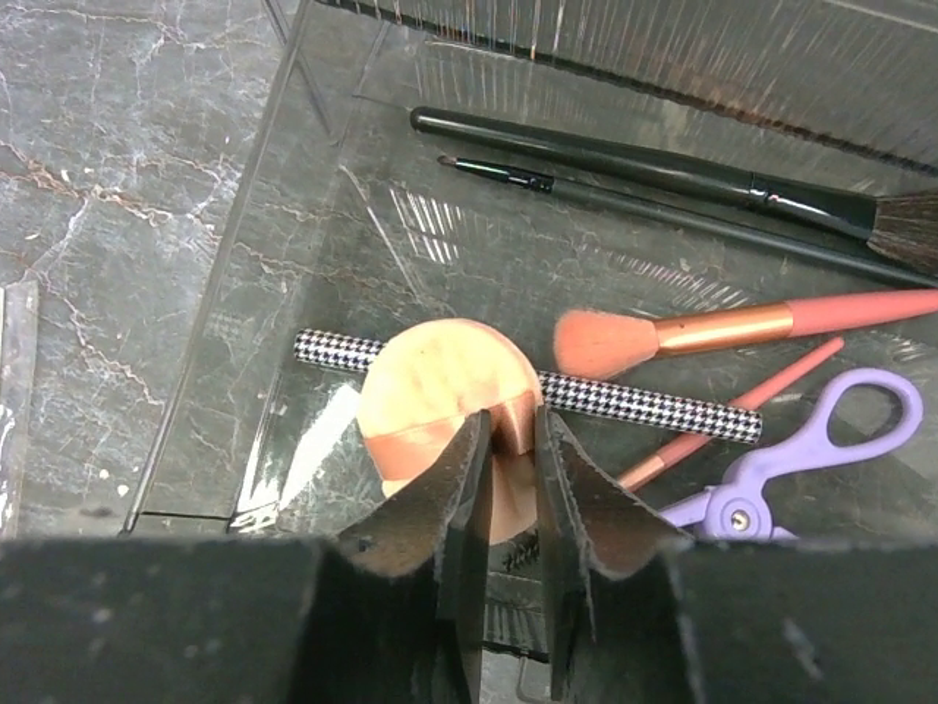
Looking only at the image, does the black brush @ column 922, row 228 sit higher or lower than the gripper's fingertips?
In the image, the black brush @ column 922, row 228 appears higher than the gripper's fingertips.
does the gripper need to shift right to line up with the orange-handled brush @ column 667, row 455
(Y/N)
Y.
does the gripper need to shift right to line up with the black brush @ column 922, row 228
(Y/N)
Y.
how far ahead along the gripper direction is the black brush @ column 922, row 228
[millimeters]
It's 66 mm.
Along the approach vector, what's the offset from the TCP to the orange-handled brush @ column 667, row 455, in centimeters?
Approx. 0.9 cm.
